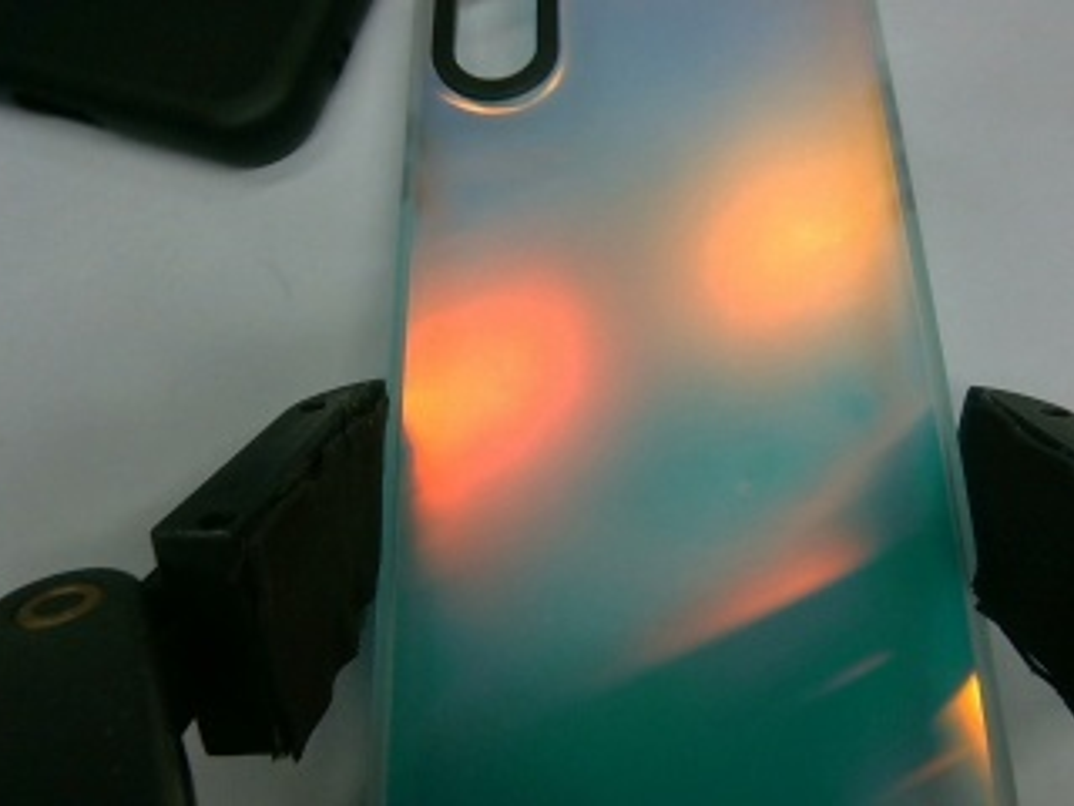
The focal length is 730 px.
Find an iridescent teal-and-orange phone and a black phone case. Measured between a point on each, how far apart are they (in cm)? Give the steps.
Iridescent teal-and-orange phone: at (666, 418), depth ≈ 9.3 cm
Black phone case: at (145, 68), depth ≈ 11.0 cm
Offset in the image plane ≈ 9.4 cm
Depth offset = 11.0 - 9.3 = 1.7 cm
Distance = √(offset in the image plane² + depth offset²) = √(9.4² + 1.7²) = 9.6 cm
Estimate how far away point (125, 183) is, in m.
0.115
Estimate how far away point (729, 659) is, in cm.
8.5
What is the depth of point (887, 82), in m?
0.123
